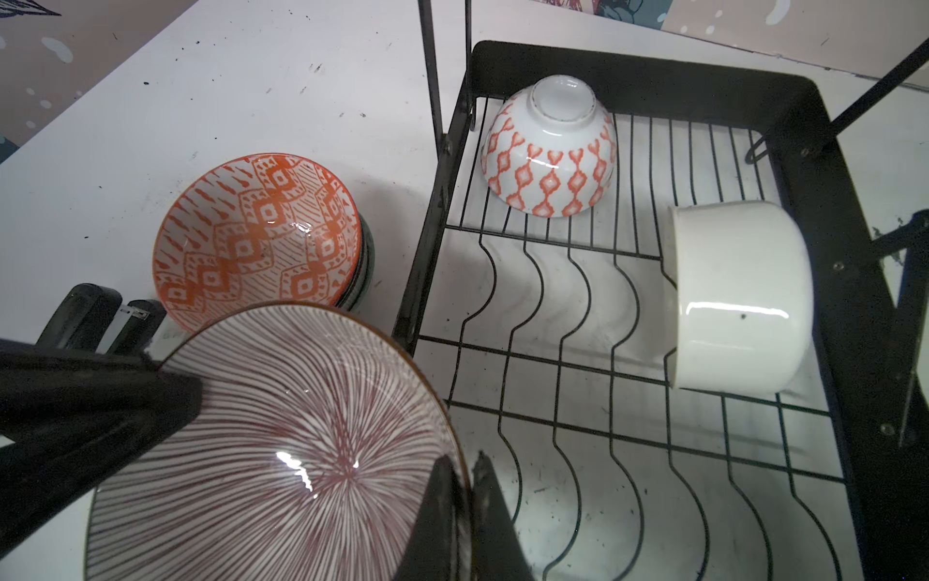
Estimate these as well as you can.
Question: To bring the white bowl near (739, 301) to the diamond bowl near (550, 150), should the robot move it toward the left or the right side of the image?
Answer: Left.

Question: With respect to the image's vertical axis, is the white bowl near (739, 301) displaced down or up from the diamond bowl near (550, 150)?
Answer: Down.

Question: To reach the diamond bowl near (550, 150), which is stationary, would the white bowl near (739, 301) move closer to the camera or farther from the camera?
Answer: Farther.

